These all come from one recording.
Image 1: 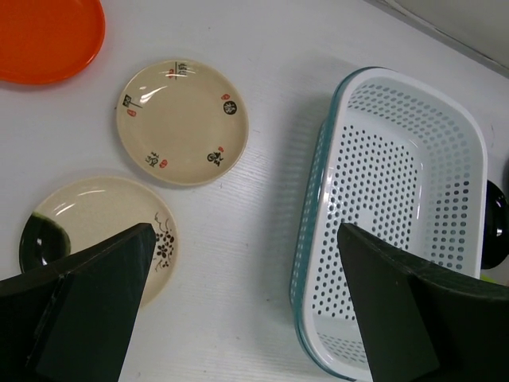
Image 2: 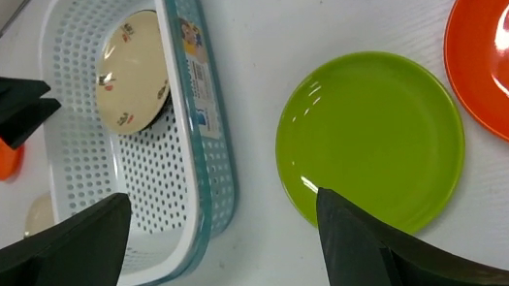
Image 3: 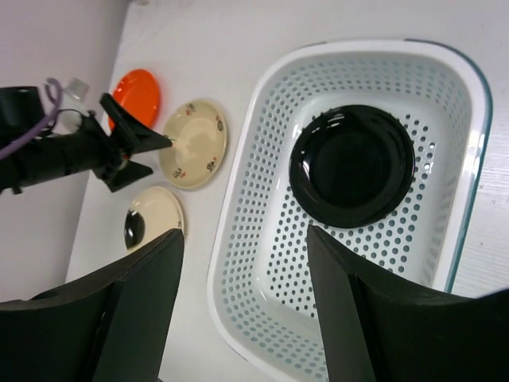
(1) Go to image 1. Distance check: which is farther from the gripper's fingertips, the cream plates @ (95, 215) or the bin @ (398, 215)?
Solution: The bin
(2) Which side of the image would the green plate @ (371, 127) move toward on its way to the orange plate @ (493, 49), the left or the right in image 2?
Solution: Right
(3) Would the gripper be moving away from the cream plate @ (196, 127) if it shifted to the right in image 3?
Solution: Yes
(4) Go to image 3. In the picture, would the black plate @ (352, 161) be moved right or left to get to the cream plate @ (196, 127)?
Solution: Left
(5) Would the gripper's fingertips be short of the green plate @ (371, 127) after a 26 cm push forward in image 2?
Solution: No
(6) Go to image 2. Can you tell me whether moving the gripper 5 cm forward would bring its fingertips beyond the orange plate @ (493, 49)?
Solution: No
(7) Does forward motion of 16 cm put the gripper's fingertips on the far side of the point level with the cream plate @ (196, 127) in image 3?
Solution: No
